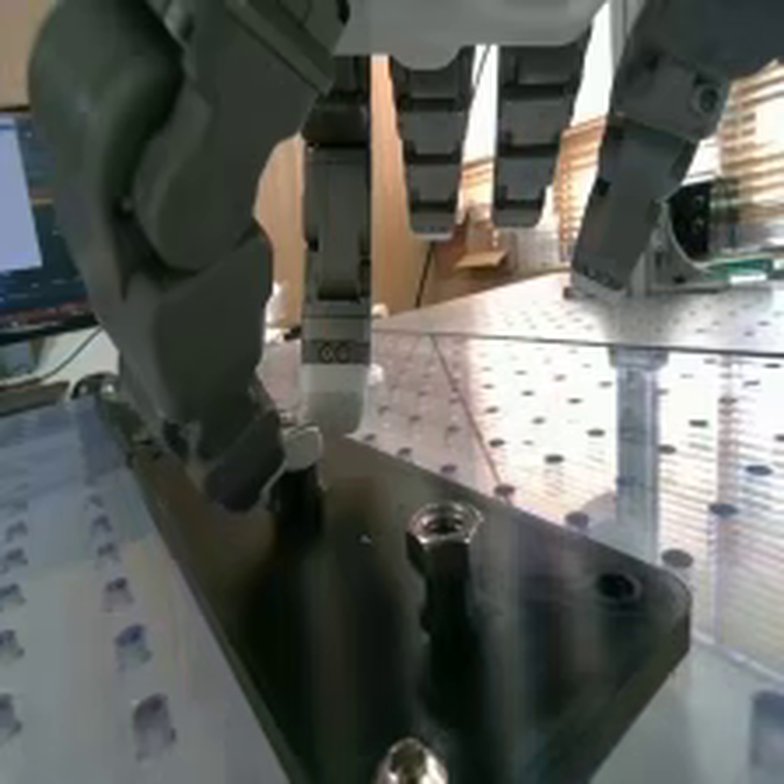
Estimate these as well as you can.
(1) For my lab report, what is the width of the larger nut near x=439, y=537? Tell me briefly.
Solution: Width-wise, the larger nut near x=439, y=537 comes in at 1.1 cm.
